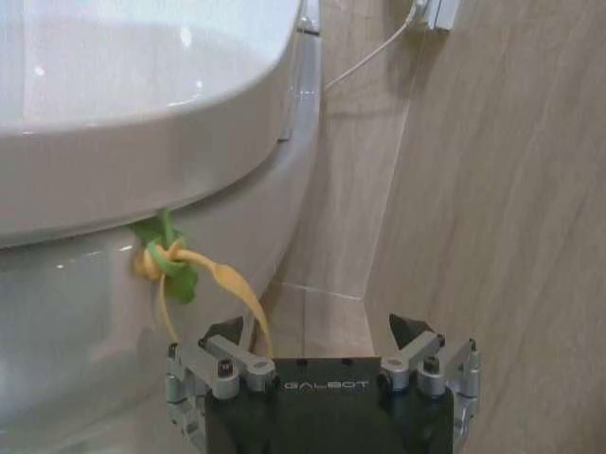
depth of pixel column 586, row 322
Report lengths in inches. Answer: About 10.3 in.
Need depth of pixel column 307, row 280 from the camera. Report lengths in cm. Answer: About 91.8 cm.
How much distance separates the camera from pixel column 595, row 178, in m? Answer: About 0.274 m.
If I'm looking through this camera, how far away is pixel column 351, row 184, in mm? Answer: About 832 mm.
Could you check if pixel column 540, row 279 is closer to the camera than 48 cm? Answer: Yes.
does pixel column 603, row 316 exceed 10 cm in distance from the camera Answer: Yes.
